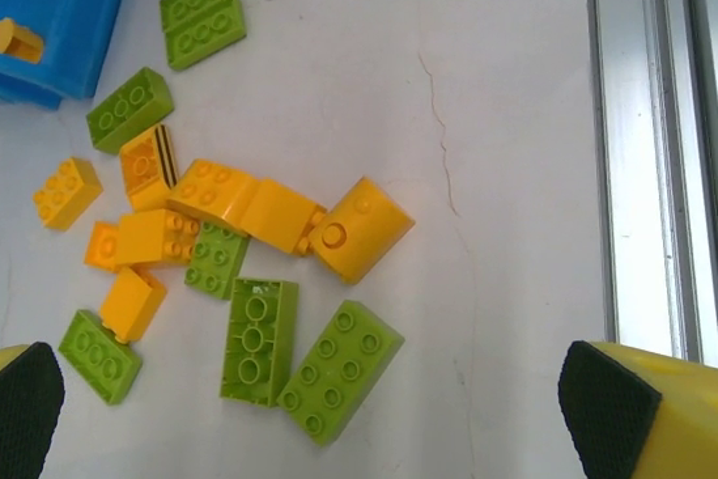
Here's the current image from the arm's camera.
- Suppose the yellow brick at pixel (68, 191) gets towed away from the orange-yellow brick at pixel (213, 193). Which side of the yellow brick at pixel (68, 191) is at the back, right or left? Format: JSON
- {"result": "right"}
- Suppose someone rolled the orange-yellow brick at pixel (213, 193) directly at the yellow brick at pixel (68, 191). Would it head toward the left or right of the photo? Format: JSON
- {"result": "left"}
